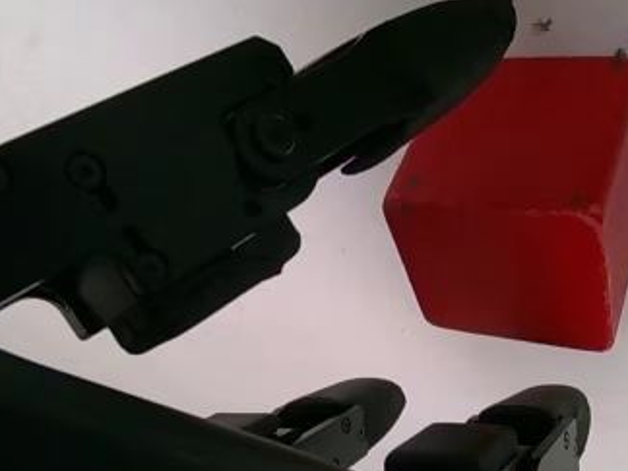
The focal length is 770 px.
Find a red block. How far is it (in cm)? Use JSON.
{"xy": [520, 204], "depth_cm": 15.1}
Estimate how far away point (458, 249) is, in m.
0.167
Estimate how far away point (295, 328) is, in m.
0.332
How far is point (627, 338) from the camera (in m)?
0.251
